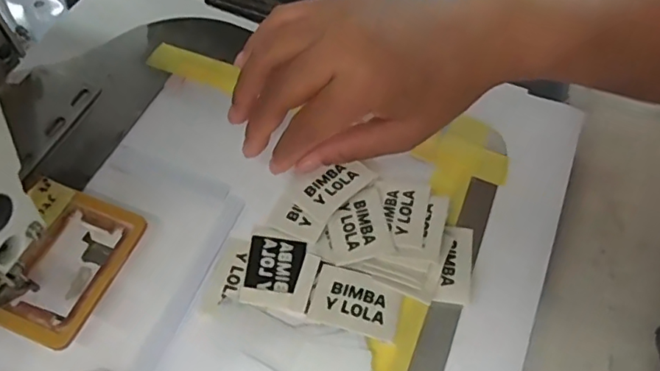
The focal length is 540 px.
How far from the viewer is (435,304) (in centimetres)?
29.7

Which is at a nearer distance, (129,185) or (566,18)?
(566,18)

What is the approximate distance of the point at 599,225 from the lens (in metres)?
0.346

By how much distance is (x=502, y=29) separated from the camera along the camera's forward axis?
29.5 cm

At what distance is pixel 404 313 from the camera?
29.2 cm

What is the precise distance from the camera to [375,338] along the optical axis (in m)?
0.285

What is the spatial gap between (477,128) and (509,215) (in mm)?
64

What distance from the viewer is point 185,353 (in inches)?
11.21

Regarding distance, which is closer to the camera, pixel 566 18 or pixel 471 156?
pixel 566 18

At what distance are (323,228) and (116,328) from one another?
0.127 metres

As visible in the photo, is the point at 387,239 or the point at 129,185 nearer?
the point at 387,239

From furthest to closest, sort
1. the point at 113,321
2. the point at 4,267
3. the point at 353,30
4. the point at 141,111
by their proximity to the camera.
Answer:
the point at 141,111, the point at 113,321, the point at 353,30, the point at 4,267

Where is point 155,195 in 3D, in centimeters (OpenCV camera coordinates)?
(-10.9, 0.6, 33.8)

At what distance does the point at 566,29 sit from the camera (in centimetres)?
30.3

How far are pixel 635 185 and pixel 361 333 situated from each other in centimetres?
21.7

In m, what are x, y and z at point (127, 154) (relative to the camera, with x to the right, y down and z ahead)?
(-0.133, -0.020, 0.353)

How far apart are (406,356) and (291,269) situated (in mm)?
80

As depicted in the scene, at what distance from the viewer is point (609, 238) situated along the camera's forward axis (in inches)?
13.47

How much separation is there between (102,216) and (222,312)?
3.44 inches

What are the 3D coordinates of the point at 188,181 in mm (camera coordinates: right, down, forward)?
(-90, -3, 347)

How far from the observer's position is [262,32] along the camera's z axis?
28.9 cm

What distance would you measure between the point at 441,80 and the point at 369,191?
0.084 metres

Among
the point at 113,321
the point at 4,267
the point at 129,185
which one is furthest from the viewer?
the point at 129,185
